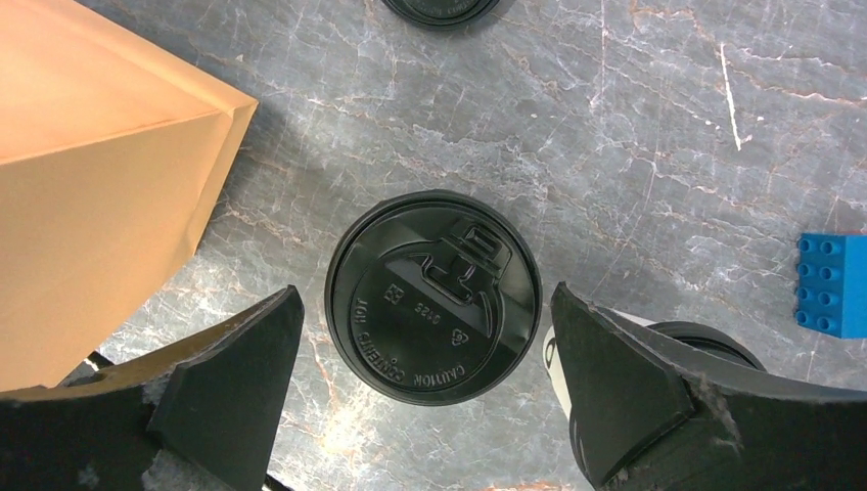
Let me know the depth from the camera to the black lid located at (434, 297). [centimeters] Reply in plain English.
The distance from the camera to the black lid located at (434, 297) is 17.7 cm.
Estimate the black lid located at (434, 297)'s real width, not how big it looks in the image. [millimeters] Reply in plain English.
The black lid located at (434, 297) is roughly 89 mm across.
